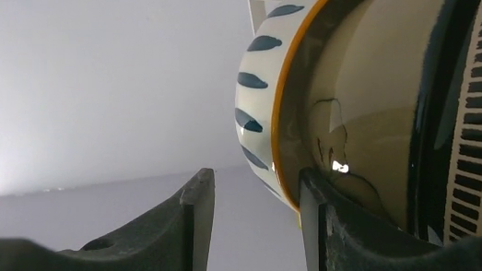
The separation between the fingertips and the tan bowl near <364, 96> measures 6.1 centimetres.
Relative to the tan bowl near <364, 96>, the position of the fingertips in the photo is lower.
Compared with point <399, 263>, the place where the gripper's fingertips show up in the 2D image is higher.
